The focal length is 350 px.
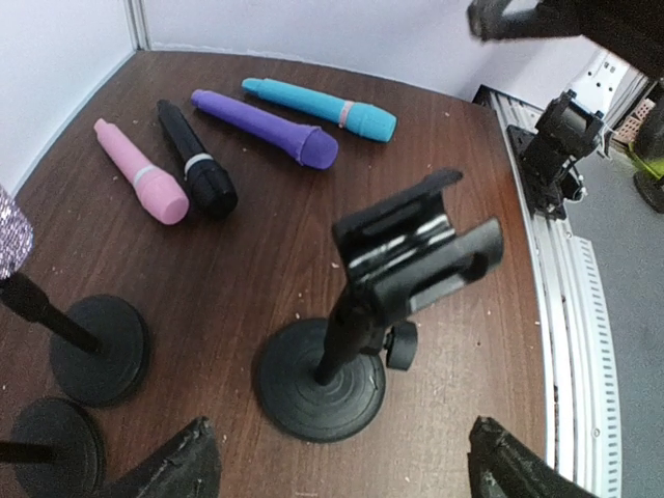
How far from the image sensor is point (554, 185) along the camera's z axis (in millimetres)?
465

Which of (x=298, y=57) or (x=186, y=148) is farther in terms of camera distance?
(x=298, y=57)

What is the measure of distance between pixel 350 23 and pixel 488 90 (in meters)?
0.301

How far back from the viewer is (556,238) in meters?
0.430

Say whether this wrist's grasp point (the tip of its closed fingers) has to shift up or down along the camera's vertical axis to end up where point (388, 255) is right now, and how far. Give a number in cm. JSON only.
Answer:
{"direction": "up", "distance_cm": 5.4}

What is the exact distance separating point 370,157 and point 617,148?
25.60 inches

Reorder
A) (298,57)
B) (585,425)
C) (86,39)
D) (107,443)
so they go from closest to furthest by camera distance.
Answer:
(107,443), (585,425), (86,39), (298,57)

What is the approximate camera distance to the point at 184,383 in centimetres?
27.5

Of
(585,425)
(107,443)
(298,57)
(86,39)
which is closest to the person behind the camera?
(107,443)

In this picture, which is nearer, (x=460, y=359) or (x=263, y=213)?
(x=460, y=359)

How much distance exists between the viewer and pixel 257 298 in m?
0.327

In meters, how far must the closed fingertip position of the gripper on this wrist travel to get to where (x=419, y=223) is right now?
0.069

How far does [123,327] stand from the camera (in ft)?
0.898

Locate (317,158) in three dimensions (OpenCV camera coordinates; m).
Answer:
(-0.027, -0.119, 0.396)

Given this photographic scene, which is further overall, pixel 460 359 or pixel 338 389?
pixel 460 359

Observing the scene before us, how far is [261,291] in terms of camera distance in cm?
33.1

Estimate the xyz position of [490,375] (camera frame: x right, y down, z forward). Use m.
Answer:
(0.152, 0.117, 0.321)

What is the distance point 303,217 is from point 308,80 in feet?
0.928

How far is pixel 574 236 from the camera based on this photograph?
17.25 inches

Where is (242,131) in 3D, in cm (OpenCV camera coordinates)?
(-13.3, -17.3, 43.7)

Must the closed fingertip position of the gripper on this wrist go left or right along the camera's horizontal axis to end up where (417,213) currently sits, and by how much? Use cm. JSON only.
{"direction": "right", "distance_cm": 2.2}

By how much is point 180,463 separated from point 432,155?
47.6 centimetres

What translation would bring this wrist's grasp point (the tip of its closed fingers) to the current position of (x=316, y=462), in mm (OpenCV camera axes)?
(-21, 117, 168)

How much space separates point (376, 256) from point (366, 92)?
50.0 cm

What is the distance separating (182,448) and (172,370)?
0.788 ft

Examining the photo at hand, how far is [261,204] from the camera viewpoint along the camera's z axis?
1.249ft

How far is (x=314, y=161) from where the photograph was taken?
1.302 ft
